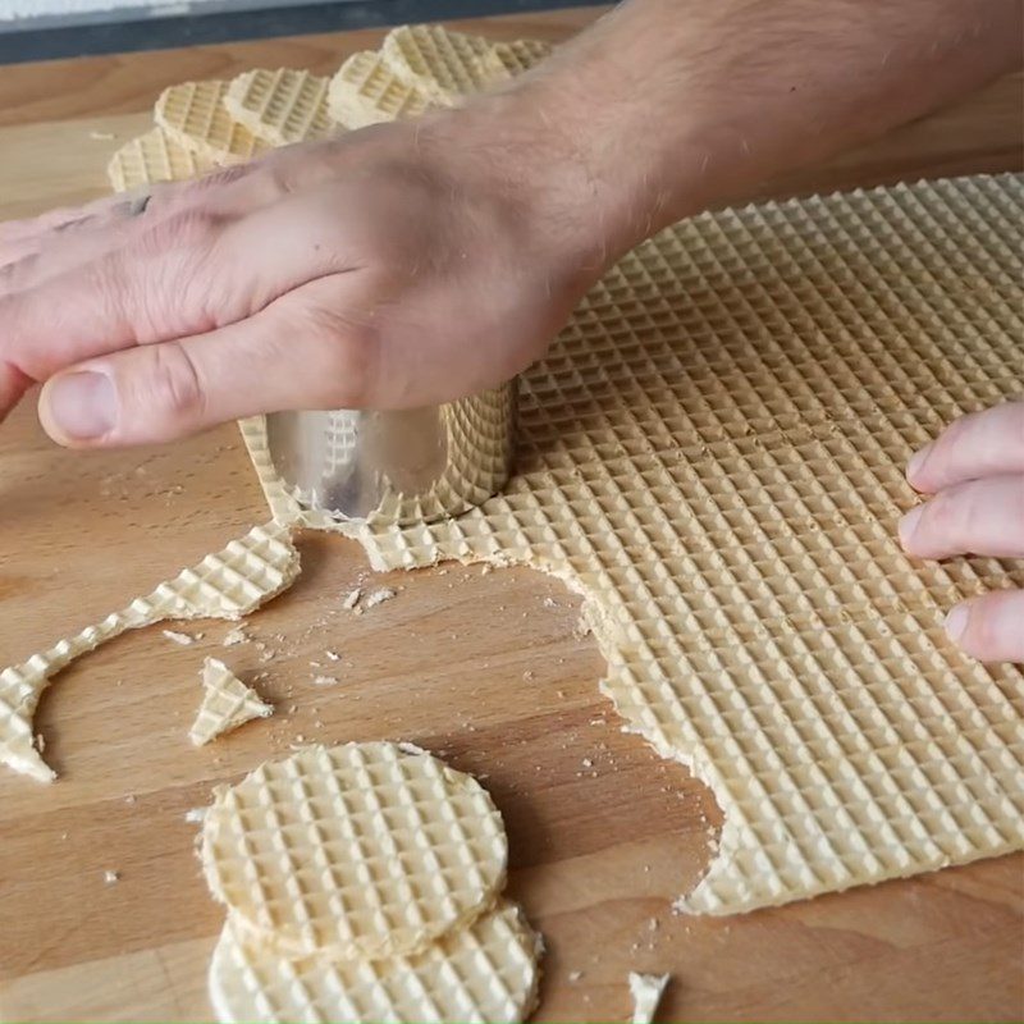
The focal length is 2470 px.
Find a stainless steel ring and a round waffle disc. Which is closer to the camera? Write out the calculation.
Stainless steel ring: pixel (397, 457), depth: about 69.2 cm
Round waffle disc: pixel (353, 850), depth: about 60.6 cm
Comparison: 60.6 < 69.2
Answer: round waffle disc
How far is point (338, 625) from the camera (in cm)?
67.4
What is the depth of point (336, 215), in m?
0.657
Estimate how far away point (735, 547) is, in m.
0.696
